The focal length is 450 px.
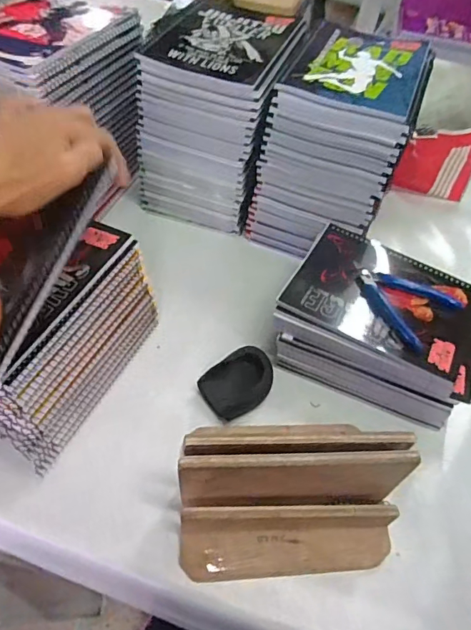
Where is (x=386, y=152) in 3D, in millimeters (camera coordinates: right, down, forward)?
(167, -179, 503)

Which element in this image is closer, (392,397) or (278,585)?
(278,585)

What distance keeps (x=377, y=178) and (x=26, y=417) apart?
449 millimetres

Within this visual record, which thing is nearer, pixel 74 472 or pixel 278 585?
pixel 278 585

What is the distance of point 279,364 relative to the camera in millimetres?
534

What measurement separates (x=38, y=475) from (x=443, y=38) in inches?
39.90

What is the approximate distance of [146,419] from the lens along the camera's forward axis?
50.0 centimetres

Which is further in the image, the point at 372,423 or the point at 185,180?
the point at 185,180

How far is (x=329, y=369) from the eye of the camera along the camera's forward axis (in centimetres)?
51.3

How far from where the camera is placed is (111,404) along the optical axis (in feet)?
1.645

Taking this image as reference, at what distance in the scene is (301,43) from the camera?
55.6 cm

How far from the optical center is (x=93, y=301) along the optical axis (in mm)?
442

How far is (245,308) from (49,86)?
1.107 ft

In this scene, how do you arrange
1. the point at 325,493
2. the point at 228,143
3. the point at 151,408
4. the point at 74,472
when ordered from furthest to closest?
1. the point at 228,143
2. the point at 151,408
3. the point at 74,472
4. the point at 325,493

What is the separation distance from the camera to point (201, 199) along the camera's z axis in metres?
0.642

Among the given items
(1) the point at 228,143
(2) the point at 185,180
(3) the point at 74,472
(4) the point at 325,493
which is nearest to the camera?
(4) the point at 325,493

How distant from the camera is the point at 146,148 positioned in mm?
608

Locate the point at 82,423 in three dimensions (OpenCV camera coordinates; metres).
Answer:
(-0.164, 0.116, 0.483)

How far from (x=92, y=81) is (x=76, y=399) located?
38.1 cm

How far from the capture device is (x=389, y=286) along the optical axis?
52.3 centimetres

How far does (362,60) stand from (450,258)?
12.77 inches

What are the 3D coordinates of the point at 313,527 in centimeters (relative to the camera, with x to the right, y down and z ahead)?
(7.3, 20.0, 42.5)

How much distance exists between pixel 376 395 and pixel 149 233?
0.390 meters
